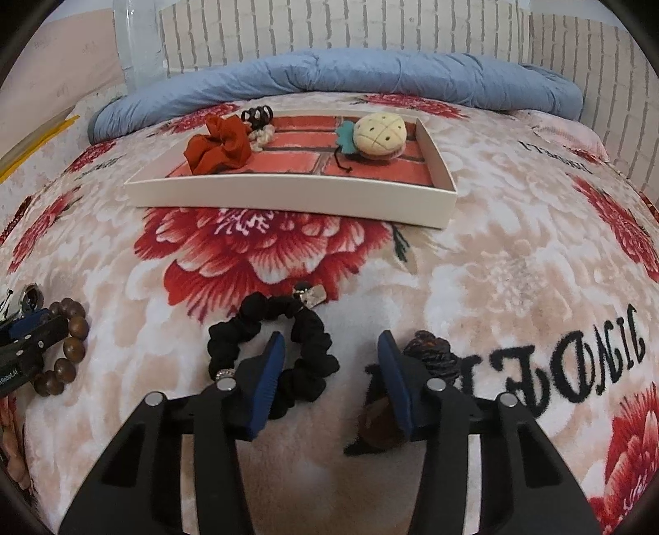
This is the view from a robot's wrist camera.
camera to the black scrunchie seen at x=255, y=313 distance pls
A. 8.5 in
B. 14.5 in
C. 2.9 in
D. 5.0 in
D. 5.0 in

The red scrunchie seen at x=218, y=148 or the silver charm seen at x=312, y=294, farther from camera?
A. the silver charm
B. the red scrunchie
B. the red scrunchie

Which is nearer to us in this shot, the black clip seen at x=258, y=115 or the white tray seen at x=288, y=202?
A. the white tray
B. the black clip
A. the white tray

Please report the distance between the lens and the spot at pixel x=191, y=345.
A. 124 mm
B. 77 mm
A. 124 mm

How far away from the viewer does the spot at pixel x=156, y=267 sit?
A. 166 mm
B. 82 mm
A. 166 mm

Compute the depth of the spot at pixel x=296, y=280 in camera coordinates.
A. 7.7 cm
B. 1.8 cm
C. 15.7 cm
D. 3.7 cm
C. 15.7 cm

